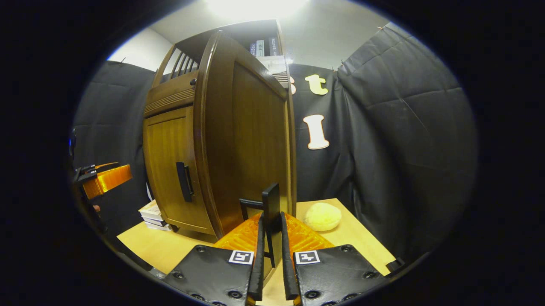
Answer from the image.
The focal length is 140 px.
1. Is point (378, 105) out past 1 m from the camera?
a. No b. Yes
a.
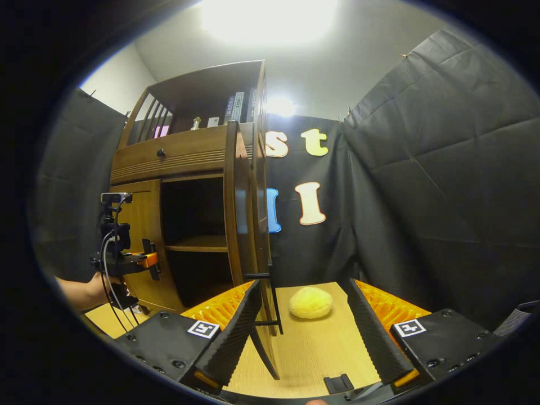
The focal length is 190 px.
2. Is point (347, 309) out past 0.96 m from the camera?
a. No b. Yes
a.
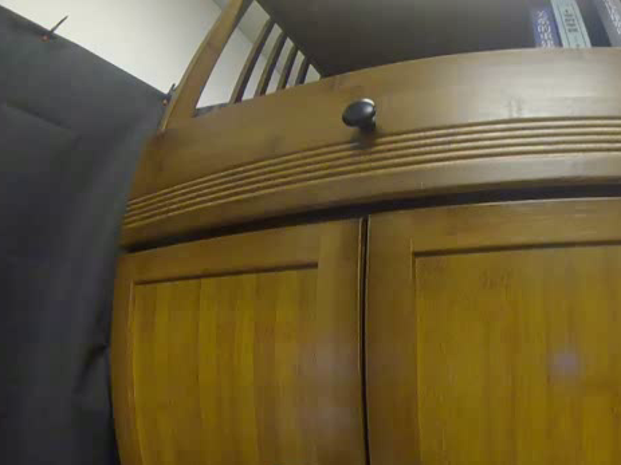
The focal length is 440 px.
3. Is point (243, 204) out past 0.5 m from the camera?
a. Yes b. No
b.
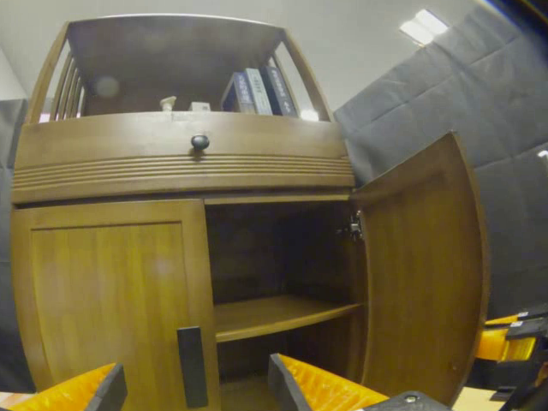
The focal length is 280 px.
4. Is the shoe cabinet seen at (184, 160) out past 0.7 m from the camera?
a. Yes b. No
b.
